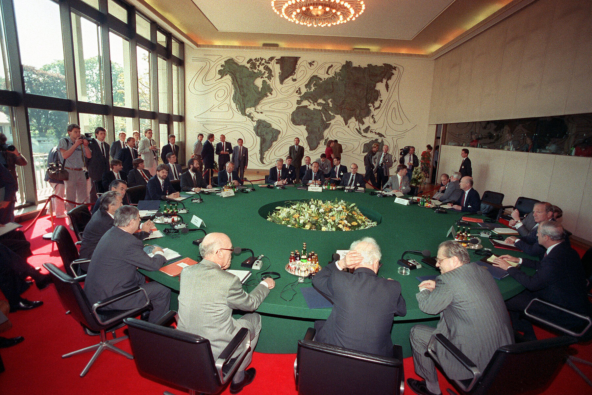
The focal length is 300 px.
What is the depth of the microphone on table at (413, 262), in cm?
306.8
